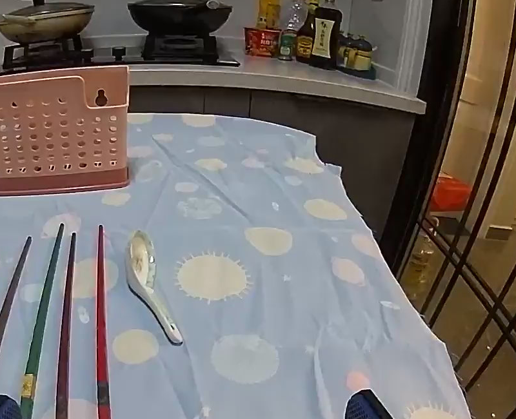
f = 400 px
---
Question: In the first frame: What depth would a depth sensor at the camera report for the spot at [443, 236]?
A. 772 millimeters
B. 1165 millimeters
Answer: B

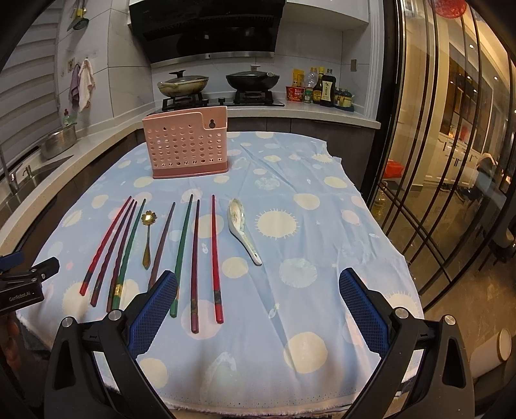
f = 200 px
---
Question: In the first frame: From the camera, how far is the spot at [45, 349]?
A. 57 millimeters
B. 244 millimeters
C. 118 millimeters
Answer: B

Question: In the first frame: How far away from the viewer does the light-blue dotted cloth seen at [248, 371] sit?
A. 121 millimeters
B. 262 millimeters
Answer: B

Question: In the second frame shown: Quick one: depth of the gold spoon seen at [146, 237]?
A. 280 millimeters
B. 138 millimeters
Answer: A

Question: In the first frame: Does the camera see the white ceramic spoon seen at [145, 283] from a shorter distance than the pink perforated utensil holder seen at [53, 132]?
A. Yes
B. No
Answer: A

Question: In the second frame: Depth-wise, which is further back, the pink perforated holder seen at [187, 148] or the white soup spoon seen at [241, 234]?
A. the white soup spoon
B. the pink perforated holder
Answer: B

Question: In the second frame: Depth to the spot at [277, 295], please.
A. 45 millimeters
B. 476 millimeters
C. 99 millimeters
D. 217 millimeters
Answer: D

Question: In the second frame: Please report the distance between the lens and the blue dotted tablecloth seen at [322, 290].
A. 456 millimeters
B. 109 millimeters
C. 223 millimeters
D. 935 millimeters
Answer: C

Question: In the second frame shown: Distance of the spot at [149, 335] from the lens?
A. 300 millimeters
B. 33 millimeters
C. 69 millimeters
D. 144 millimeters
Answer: C

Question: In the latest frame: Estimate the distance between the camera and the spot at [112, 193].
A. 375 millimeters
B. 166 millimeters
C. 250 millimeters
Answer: A

